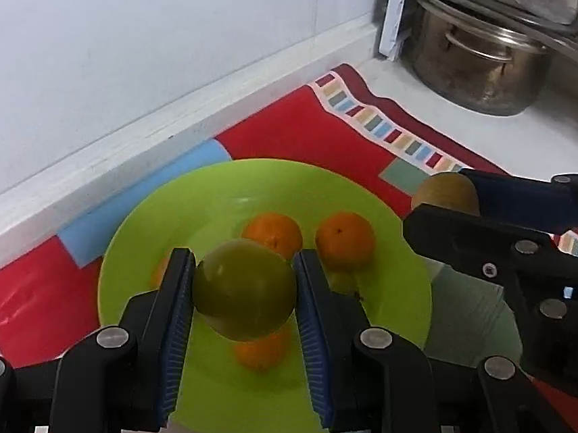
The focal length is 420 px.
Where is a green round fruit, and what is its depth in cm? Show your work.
Pixel: (242, 289)
Edges: (208, 323), (281, 256)
Size in the image = sqrt((281 - 208)**2 + (323 - 256)**2) = 99 px
True size ~ 2.6 cm
Depth = focal length * true size / size in the image = 420 * 2.6 / 99 = 11.0 cm
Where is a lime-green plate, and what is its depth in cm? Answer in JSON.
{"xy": [227, 402], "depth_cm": 19.6}
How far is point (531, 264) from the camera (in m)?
0.09
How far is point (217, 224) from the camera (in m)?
0.30
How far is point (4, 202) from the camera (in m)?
0.25
